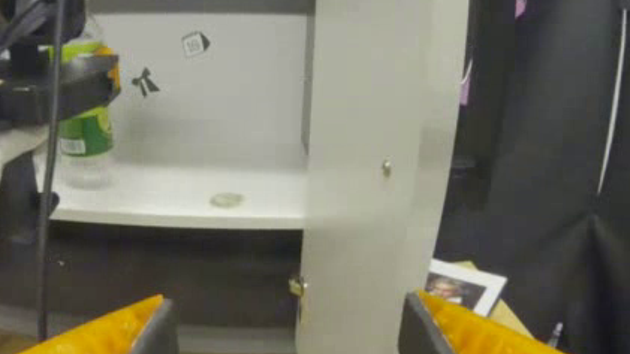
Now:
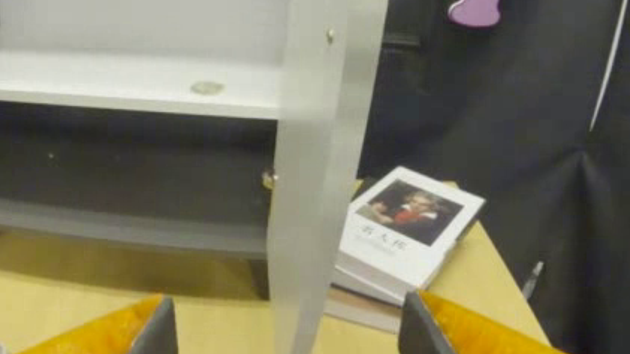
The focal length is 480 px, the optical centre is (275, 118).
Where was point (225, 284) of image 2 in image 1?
out of view
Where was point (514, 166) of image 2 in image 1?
[527, 239]
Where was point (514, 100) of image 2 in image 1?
[521, 173]
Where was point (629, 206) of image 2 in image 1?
out of view
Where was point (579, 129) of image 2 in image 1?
[588, 193]
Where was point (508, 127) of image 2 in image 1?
[517, 200]
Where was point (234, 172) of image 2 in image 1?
[258, 284]
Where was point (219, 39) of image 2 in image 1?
[228, 141]
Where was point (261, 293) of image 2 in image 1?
out of view
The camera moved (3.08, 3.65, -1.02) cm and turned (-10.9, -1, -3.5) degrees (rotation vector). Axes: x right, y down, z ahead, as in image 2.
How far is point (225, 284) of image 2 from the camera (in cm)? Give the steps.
Match in image 1: out of view, so can't triangulate
Estimated depth ≈ 64.8 cm
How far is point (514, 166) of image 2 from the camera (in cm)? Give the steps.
Match in image 1: (527, 239)
Lens distortion: too large to triangulate
Estimated depth ≈ 111.3 cm
